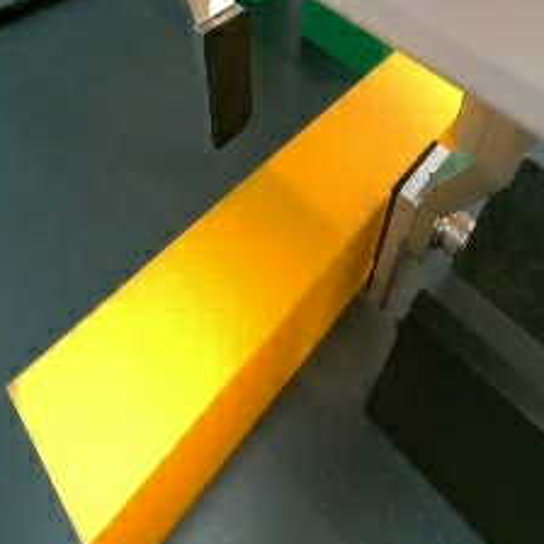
Find the distance between the spot at pixel (100,69) and the camera. Measure in centimeters. Answer: about 21.8 centimetres
Find the distance between the spot at pixel (81,229) and the camera. Measure in centimeters. Answer: about 16.2 centimetres
Find the distance between the spot at pixel (528,219) and the camera. Measure in centimeters. Answer: about 13.5 centimetres
Find the distance between the spot at pixel (414,166) and the camera. Measure in centimeters. Answer: about 10.4 centimetres
Find the distance between the spot at pixel (52,397) and the camera. Measure in centimeters. Answer: about 8.9 centimetres
